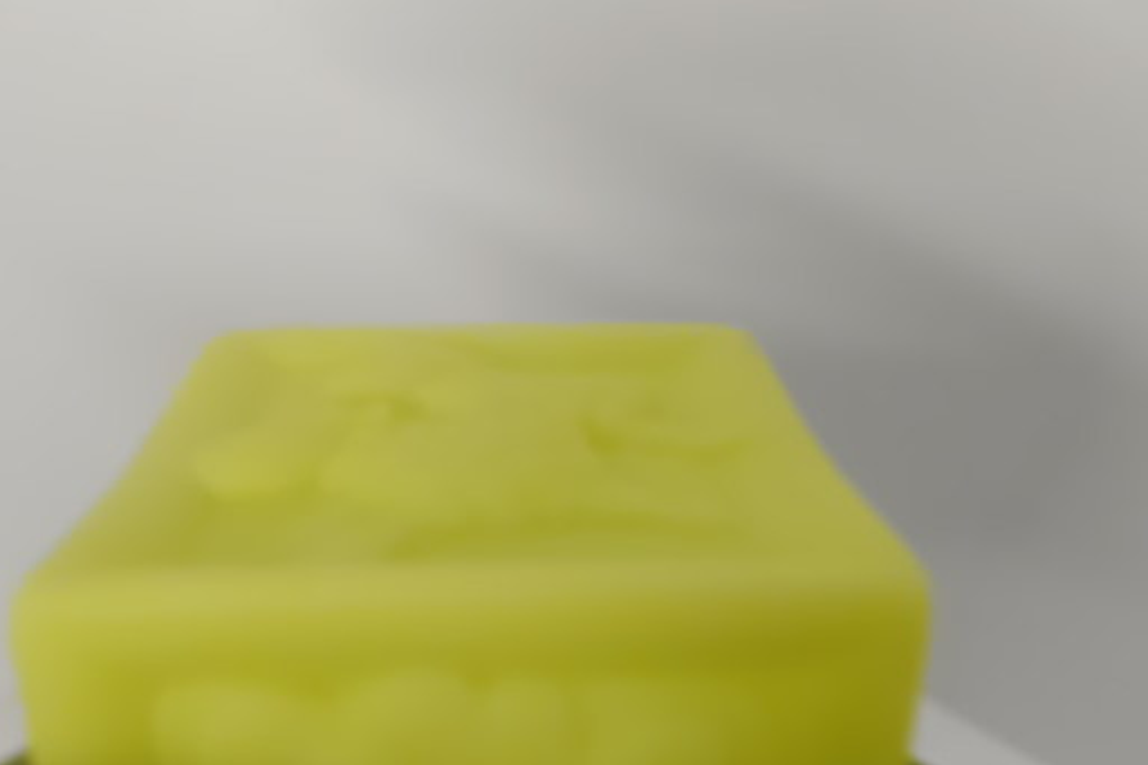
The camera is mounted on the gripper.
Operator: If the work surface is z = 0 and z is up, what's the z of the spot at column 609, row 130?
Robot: 0.0 centimeters.
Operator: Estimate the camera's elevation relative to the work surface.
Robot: 22.1 centimeters.
